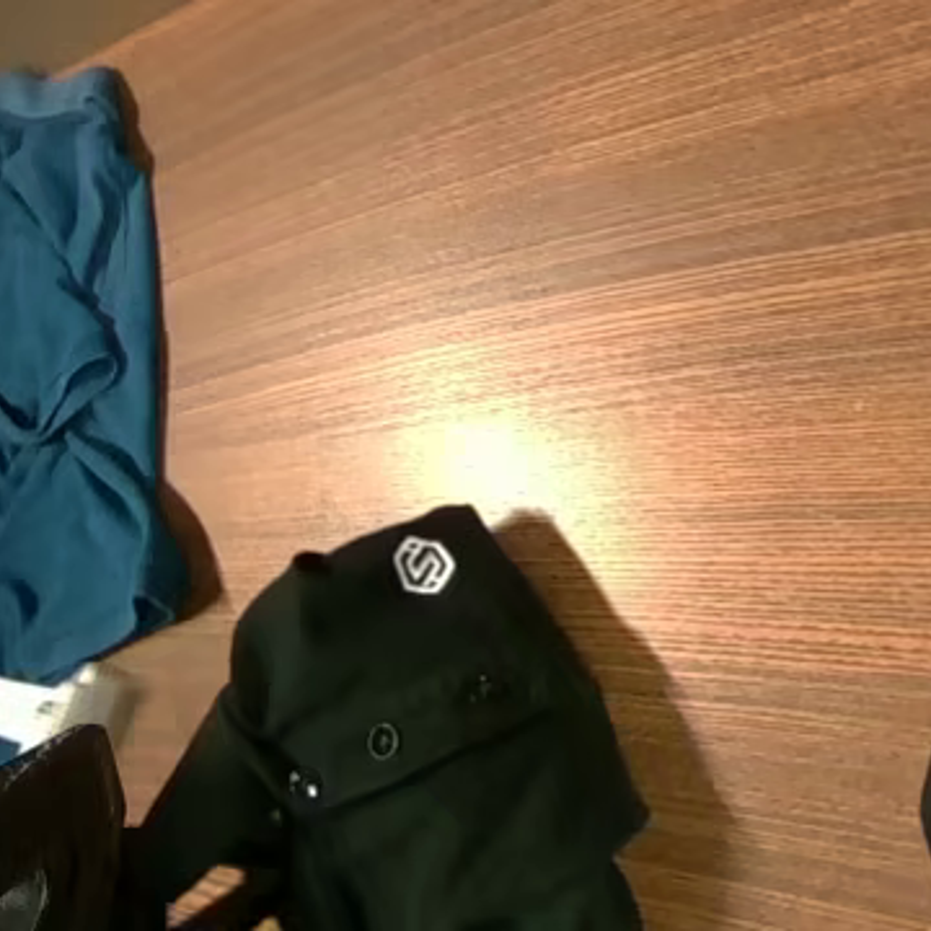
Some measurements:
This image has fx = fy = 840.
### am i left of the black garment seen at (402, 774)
no

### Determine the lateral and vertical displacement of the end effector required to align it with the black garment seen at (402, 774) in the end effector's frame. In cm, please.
left 4.0 centimetres, then down 11.0 centimetres

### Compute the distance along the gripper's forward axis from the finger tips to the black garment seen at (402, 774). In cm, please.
approximately 11.0 centimetres

